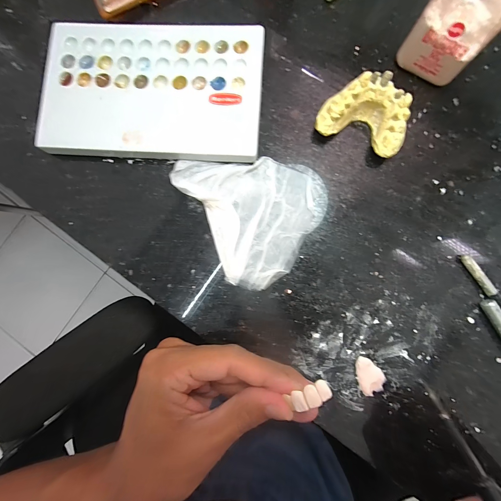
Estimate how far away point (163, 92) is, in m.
0.172
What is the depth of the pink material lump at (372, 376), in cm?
16.3
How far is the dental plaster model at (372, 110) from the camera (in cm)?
16.5
